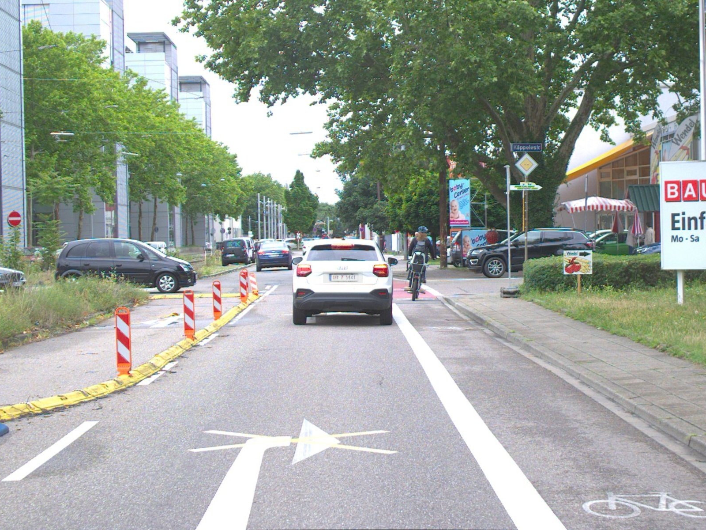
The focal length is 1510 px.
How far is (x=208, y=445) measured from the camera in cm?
1115

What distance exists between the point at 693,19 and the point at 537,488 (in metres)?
45.8

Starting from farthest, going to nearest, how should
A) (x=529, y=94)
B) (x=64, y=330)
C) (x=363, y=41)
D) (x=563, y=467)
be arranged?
(x=363, y=41) → (x=529, y=94) → (x=64, y=330) → (x=563, y=467)

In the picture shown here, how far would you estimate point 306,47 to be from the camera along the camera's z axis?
177 ft

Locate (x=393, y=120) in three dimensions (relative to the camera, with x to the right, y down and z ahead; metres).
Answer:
(1.61, -5.63, 59.43)

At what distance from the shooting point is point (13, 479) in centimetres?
975

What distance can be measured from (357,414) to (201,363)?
18.9 ft

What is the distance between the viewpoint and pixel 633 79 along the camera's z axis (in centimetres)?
5590

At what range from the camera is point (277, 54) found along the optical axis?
174 feet

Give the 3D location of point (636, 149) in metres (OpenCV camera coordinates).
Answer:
(13.41, -5.45, 71.40)

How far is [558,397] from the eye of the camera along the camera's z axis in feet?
47.3

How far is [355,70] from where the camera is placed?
51.7 metres

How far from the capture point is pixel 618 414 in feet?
43.0

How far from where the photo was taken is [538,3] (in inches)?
2242

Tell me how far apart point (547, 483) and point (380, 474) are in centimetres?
112

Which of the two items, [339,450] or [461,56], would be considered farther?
[461,56]

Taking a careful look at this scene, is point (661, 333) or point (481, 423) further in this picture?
point (661, 333)

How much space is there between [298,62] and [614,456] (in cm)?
4408

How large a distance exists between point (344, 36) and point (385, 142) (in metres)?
8.94

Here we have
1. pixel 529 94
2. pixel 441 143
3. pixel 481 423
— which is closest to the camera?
pixel 481 423

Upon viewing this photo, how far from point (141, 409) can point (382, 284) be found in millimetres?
12525

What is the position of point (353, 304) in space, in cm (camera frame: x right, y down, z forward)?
(0, 66, 2587)

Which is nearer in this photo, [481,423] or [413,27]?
[481,423]
